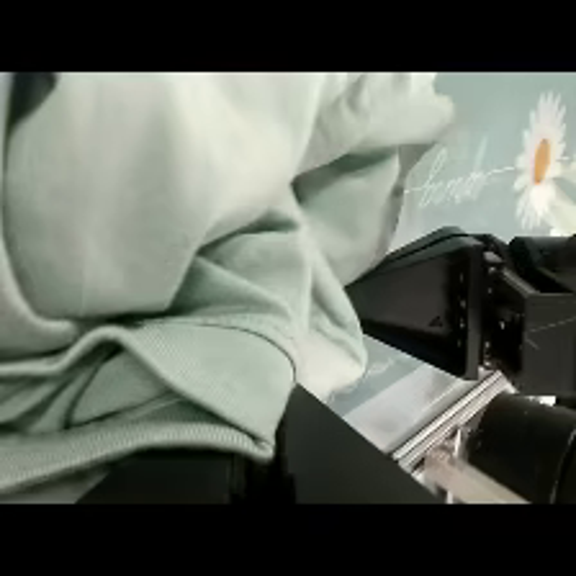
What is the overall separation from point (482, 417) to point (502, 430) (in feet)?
0.116

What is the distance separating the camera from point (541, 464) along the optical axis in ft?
1.539

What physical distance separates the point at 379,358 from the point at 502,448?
17.1 cm

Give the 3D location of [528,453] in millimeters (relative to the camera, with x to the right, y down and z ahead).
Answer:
(203, 122, 483)

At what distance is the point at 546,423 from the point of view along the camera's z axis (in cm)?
49.5

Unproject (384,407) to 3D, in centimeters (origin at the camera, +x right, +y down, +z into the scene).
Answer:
(8.0, 7.6, 42.7)

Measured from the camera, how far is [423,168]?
401 mm

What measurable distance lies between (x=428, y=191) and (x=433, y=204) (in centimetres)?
1.3

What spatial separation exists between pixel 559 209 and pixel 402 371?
29.9 centimetres

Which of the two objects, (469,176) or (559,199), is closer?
(469,176)

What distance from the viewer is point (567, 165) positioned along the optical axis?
2.016 ft

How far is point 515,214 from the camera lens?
0.538m

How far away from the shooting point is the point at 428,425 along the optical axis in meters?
0.486

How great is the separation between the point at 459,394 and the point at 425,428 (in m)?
0.060

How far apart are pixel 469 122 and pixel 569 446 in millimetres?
254

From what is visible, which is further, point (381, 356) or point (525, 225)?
point (525, 225)

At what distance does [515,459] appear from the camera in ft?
1.602

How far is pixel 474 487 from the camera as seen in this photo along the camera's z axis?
1.578ft

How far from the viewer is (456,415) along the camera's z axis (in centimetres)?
52.1

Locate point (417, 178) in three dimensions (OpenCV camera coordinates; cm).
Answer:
(9.6, -7.7, 39.8)

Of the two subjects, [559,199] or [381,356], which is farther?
[559,199]
